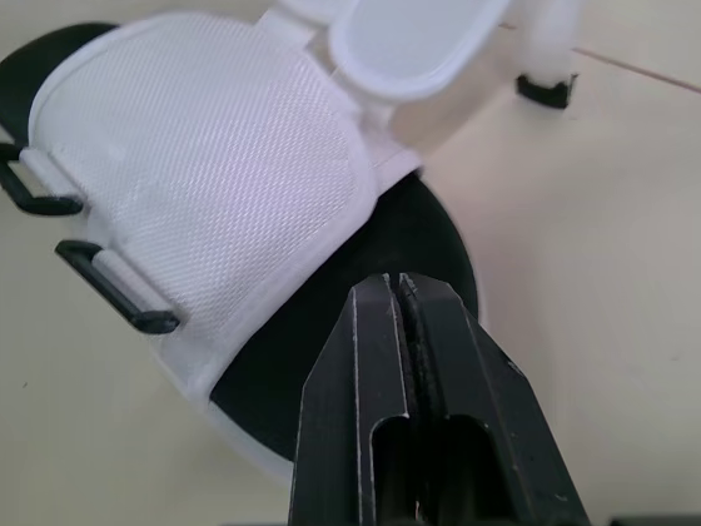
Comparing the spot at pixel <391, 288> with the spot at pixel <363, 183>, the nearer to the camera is the spot at pixel <391, 288>.
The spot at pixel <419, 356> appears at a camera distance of 7 centimetres.
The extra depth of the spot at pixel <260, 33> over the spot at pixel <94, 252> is 2 centimetres.
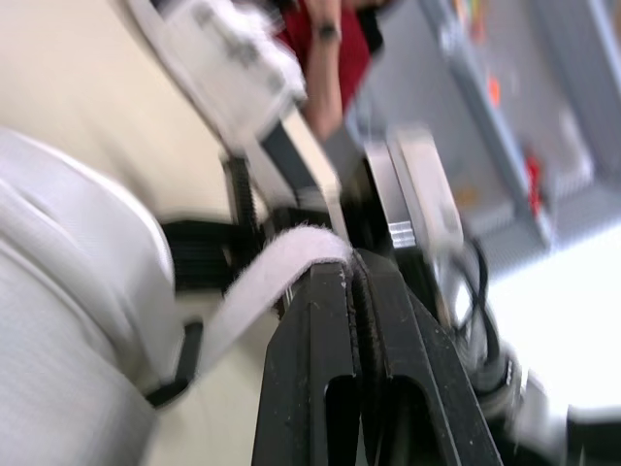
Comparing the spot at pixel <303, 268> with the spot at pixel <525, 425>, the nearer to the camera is the spot at pixel <303, 268>.
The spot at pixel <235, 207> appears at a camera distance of 19 centimetres.
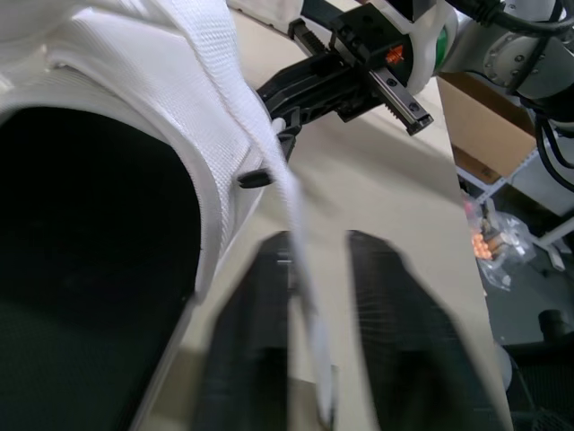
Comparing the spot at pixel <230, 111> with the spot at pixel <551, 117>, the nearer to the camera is the spot at pixel <230, 111>.
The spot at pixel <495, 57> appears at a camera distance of 24 centimetres.
